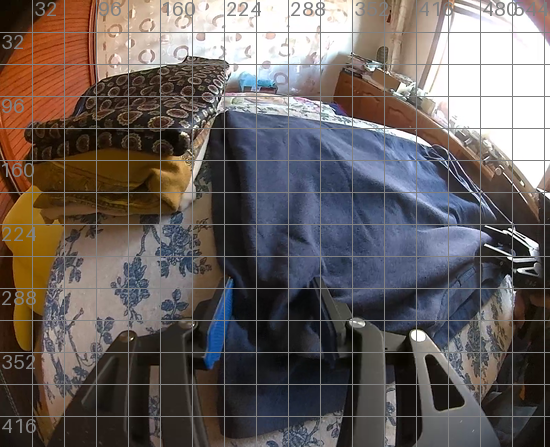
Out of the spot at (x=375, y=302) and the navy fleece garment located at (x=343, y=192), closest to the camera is the spot at (x=375, y=302).
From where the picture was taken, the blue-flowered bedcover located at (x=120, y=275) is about 11.3 cm away.
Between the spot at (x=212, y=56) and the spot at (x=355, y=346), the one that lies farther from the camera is the spot at (x=212, y=56).
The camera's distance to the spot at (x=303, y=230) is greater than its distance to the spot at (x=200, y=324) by 5.8 cm.
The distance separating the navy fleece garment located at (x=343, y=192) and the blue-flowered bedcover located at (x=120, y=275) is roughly 18.5 cm.
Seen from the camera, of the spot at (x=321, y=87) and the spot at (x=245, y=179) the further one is the spot at (x=321, y=87).
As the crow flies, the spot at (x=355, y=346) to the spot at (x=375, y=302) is 5.6 cm.
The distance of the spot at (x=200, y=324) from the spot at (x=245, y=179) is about 11.0 cm.
